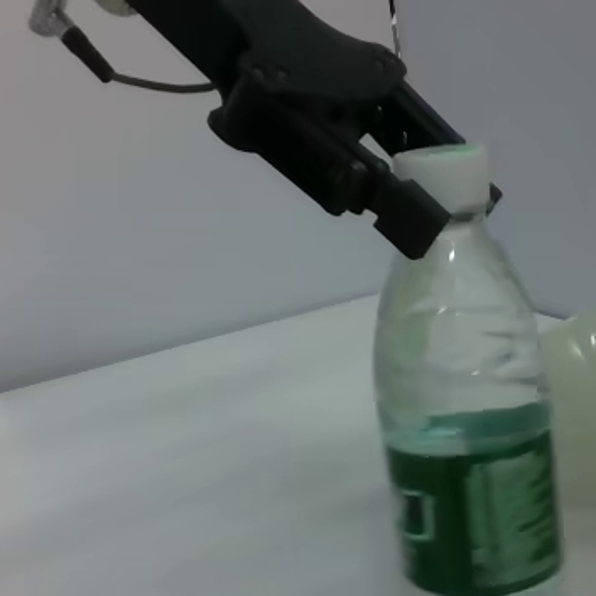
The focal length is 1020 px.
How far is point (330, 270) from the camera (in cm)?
93.5
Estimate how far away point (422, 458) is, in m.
0.34
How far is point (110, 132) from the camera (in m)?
0.82
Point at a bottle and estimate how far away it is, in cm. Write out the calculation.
Location: (458, 377)
Endpoints: (381, 427), (547, 404)
Size in the image = √((547 - 381)² + (427 - 404)²) = 168 px
Actual size ≈ 5.6 cm
Depth = focal length × actual size / size in the image = 1020 × 5.6 / 168 = 34.0 cm
